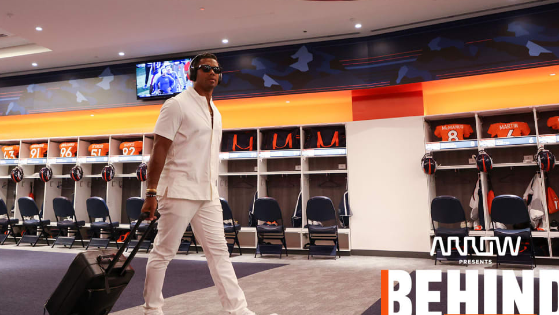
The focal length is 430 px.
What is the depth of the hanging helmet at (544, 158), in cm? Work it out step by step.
Opposite edges: (545, 149), (545, 171)
Actual span ≈ 28.9 cm
Apparent span = 171 - 149 = 22 px
Depth = focal length * actual span / apparent span = 430 * 28.9 / 22 = 564.9 cm
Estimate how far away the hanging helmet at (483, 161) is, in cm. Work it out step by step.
Opposite edges: (484, 151), (484, 172)
Actual span ≈ 29.1 cm
Apparent span = 172 - 151 = 21 px
Depth = focal length * actual span / apparent span = 430 * 29.1 / 21 = 595.9 cm
